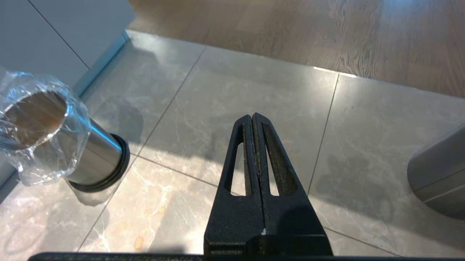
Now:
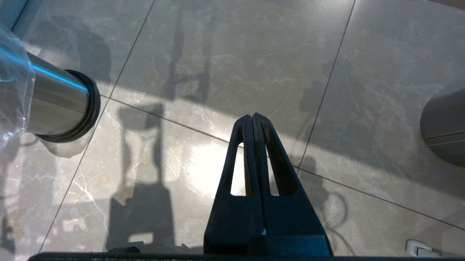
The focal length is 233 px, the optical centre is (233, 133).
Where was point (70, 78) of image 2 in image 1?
[109, 136]
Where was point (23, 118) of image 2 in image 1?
[75, 160]
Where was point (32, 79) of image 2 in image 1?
[88, 133]
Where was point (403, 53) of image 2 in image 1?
[381, 120]
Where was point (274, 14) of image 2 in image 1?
[274, 93]
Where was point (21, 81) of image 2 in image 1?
[81, 132]
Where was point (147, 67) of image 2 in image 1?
[171, 131]
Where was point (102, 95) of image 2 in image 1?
[132, 154]
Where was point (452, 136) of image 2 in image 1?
[435, 186]
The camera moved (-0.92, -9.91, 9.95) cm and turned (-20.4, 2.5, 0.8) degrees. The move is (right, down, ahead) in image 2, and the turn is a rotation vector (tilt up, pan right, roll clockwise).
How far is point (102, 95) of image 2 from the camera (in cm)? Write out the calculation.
In image 1: (132, 154)
Lens distortion: small
Corrected for the turn = (132, 154) rotated by (20.4, -2.5, -0.8) degrees = (116, 71)
Disparity in y = 71 - 95 = -24 px
Pixels from centre = 71 - 133 = -62 px
Depth = (focal length · move down - pixels from centre · move ahead) / disparity = (233 · (-9.91) - (-62) · 9.95) / (-24) = (-2309.03 - (-616.9)) / (-24) = -1692.13 / (-24) = 70.5 cm
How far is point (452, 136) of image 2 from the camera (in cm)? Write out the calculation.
In image 1: (435, 186)
Lens distortion: small
Corrected for the turn = (435, 186) rotated by (20.4, -2.5, -0.8) degrees = (415, 99)
Disparity in x = 415 - 452 = -37 px
Pixels from centre = 415 - 233 = 182 px
Depth = (focal length · move right - pixels from centre · move ahead) / disparity = (233 · (-0.92) - 182 · 9.95) / (-37) = (-214.36 - 1810.9) / (-37) = -2025.26 / (-37) = 54.7 cm
